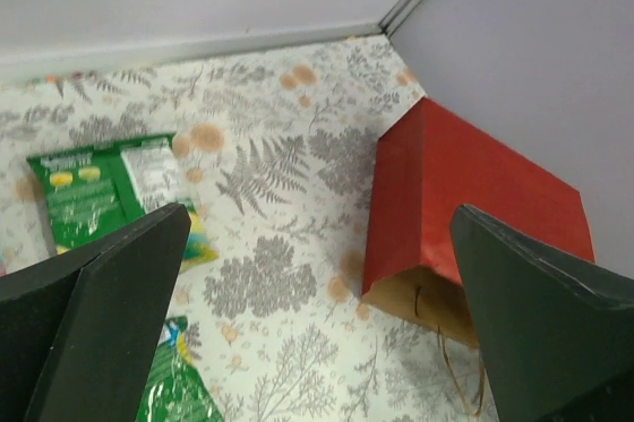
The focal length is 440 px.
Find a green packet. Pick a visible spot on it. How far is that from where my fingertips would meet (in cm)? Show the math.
Where the fingertips would meet: at (317, 211), depth ≈ 14.9 cm
Green packet: at (105, 184), depth ≈ 40.9 cm
Forward = object depth - fingertip depth = 40.9 - 14.9 = 26.0 cm
Right of the fingertips ≈ -20.5 cm
Down from the fingertips ≈ 0.8 cm
Total distance = √(forward² + right² + down²) = √(26.0² + (-20.5)² + 0.8²) = 33.1 cm
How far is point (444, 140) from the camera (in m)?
0.577
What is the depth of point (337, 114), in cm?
67.9
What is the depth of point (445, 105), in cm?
89.9
